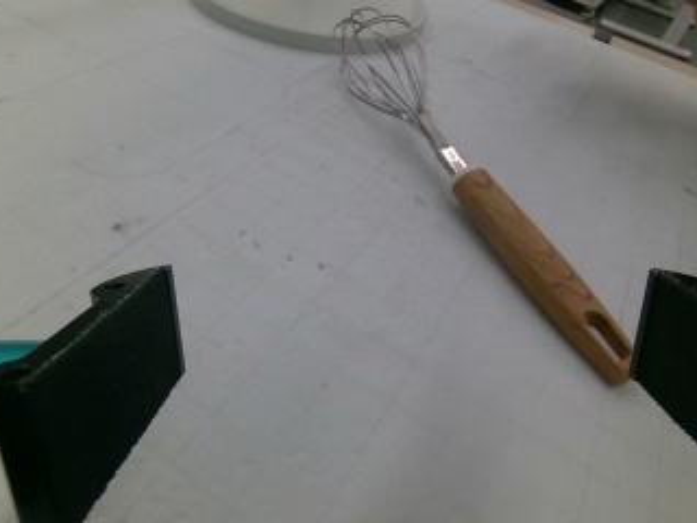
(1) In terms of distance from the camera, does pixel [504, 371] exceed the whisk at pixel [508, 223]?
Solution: no
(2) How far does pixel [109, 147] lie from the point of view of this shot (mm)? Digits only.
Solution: 244
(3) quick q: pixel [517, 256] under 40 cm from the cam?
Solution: yes
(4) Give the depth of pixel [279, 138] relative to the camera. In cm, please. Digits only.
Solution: 27.7
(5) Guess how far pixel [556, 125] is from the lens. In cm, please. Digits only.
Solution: 35.8
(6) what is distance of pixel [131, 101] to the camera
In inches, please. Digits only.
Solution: 10.9
